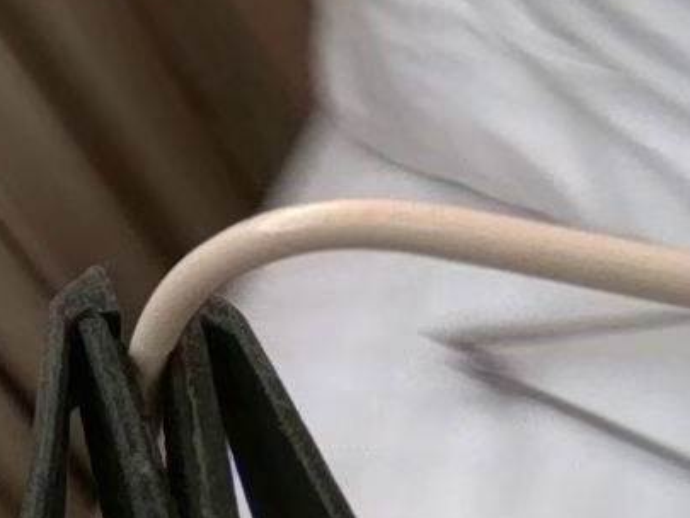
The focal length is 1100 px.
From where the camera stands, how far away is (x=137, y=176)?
1.880 meters

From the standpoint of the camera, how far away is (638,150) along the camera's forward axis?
885 mm

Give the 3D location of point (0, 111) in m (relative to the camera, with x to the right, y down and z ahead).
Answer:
(-0.528, -0.231, 1.644)

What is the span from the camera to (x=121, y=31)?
6.100ft

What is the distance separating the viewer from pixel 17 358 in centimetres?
154.3

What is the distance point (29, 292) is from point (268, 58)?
0.683m

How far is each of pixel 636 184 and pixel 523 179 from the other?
10.9 cm

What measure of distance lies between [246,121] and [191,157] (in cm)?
15.8

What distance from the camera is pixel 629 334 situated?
87.4cm

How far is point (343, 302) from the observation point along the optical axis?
1.057 metres

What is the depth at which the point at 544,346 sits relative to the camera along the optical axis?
89.7 cm

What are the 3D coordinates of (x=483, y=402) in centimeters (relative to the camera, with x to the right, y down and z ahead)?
(10.0, 11.2, 88.9)

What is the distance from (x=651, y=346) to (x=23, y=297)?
0.975 m

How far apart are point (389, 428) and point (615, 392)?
0.170 meters

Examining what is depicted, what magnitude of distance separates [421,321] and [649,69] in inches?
10.60

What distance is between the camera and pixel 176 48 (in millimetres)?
1988

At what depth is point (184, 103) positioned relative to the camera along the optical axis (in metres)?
1.979

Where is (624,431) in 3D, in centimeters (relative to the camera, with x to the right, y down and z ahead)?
(18.4, 12.1, 81.5)
